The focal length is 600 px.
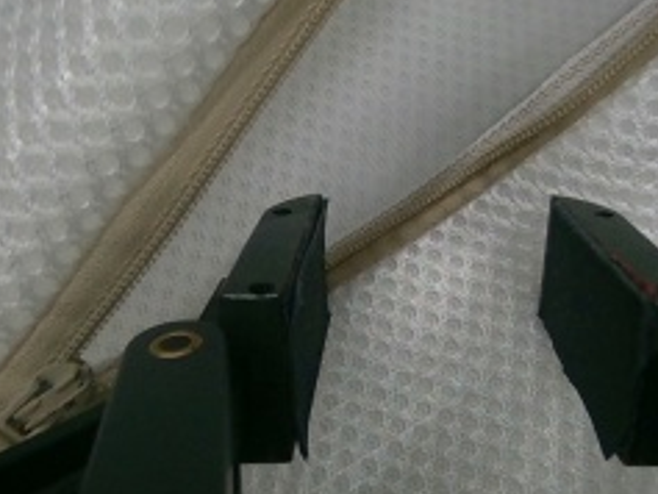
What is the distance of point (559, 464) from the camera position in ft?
0.375

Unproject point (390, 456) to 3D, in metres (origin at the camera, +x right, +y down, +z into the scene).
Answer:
(0.012, 0.041, 0.121)

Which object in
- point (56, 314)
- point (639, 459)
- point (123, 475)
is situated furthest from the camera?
point (56, 314)

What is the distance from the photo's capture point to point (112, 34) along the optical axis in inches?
4.68

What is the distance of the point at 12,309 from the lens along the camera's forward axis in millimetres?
103

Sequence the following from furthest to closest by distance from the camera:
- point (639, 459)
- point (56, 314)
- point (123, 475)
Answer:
point (56, 314) → point (639, 459) → point (123, 475)

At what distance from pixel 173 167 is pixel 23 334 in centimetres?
3.8

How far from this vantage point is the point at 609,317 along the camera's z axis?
0.247 feet

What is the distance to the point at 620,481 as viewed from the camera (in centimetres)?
10.3

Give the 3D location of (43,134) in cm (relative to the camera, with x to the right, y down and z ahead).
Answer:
(-5.4, -2.2, 11.9)

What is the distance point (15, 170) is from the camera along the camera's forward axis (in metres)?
0.119

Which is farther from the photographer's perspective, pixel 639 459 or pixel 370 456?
pixel 370 456

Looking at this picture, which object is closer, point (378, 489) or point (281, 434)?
point (281, 434)

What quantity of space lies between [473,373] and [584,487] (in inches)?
1.15

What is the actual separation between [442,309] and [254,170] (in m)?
0.048

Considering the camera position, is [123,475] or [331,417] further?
[331,417]

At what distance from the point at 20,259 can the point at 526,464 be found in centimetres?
9.8

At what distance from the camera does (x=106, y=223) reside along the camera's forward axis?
110 millimetres

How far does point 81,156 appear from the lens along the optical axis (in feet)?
0.389

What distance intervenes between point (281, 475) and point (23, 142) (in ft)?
0.263

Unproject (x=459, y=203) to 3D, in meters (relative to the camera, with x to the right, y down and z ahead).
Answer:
(0.026, -0.009, 0.117)

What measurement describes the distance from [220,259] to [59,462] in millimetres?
56

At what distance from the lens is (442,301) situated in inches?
4.78
